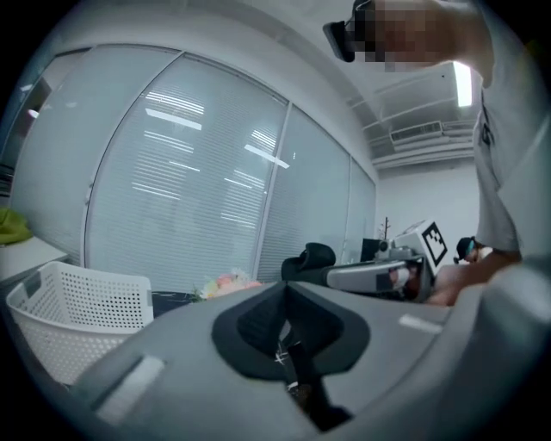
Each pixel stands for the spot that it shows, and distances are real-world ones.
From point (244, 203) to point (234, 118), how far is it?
623mm

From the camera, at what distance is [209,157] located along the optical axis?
0.69m

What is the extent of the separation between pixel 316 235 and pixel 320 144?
0.95 meters

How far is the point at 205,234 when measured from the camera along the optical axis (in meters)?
0.70

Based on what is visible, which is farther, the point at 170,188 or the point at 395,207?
the point at 395,207

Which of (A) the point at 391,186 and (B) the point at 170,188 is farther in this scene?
(A) the point at 391,186

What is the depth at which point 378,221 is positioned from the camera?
6.796 ft

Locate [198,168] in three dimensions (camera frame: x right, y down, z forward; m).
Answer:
(-0.473, -0.302, 0.663)

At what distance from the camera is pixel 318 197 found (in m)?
1.21

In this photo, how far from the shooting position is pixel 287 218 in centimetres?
101.2

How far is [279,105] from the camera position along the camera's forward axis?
3.117 ft

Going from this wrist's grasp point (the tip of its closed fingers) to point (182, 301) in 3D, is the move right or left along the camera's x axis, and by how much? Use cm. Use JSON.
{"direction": "left", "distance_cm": 50.8}

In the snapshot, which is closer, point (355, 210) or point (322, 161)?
point (322, 161)

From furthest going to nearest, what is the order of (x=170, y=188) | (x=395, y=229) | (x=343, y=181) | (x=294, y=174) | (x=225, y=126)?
(x=395, y=229)
(x=343, y=181)
(x=294, y=174)
(x=225, y=126)
(x=170, y=188)

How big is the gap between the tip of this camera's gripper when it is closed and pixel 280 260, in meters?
0.91

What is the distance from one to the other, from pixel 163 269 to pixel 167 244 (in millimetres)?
150

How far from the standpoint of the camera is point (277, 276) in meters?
0.96

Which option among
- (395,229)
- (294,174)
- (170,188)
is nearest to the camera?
(170,188)

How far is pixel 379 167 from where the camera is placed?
2026 millimetres

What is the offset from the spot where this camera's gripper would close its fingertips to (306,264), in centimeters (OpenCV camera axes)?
(15.5, 20.9, 61.0)

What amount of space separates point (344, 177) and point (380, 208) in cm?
129.2

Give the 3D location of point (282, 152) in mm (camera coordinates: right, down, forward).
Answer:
(32, -544, 970)

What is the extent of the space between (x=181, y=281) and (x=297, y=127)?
1.50m

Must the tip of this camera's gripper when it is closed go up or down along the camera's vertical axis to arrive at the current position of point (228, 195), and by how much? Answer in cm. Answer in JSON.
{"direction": "up", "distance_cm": 20.2}

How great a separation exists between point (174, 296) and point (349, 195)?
1.91 meters

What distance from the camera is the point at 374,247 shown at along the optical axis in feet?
4.59

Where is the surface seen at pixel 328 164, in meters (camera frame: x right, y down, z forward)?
(0.534, -0.601, 1.287)
